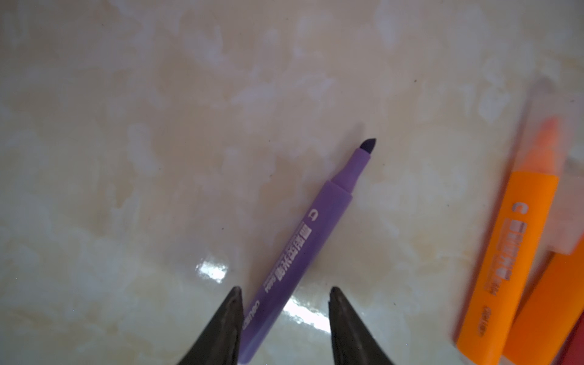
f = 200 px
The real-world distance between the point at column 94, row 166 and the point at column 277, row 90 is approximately 10.0cm.
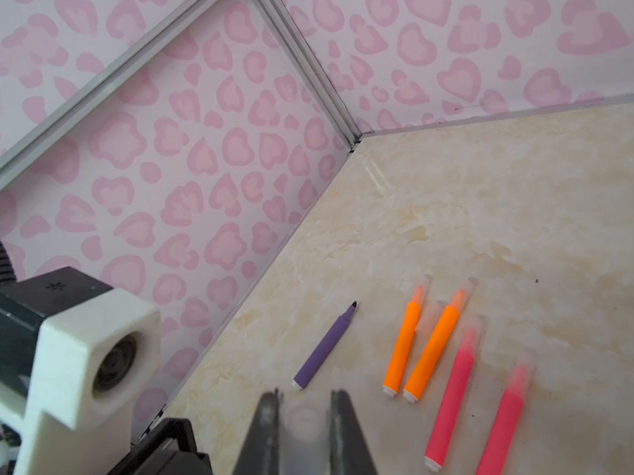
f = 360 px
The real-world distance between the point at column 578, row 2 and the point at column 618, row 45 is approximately 6.9cm.
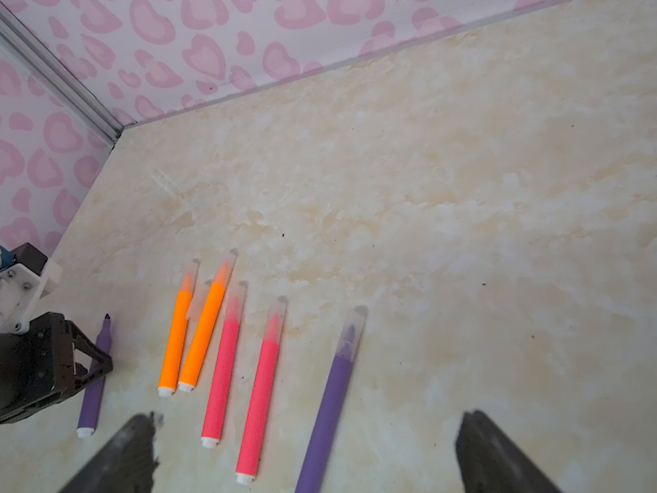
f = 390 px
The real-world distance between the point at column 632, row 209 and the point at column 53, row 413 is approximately 57.0cm.
